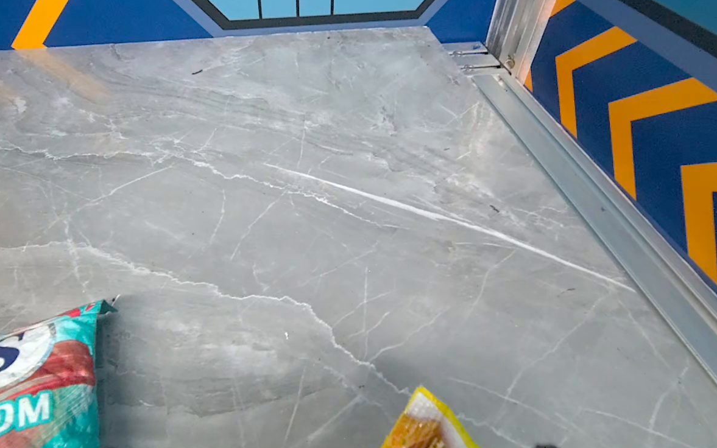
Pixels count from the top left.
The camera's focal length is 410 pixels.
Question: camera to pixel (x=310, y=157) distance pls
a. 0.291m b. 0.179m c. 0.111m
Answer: a

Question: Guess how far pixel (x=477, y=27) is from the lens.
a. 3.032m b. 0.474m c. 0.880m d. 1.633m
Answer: b

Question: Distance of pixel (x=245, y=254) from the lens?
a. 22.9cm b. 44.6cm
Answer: a

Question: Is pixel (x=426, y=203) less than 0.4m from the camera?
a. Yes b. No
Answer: a

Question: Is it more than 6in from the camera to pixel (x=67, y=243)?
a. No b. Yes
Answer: b

